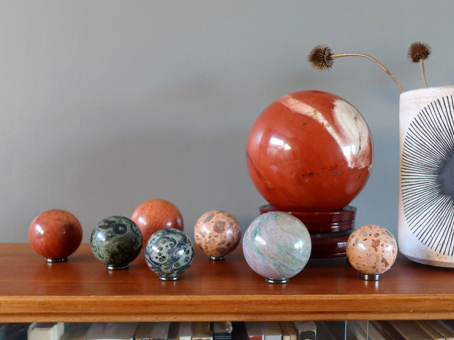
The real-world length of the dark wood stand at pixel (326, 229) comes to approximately 12.0 centimeters.
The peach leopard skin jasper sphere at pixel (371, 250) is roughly 5.9 centimeters across.
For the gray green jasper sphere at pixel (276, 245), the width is 8.2 centimeters.
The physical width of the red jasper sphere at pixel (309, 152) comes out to 16.0 centimeters.
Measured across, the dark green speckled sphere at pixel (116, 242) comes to 6.4 centimeters.
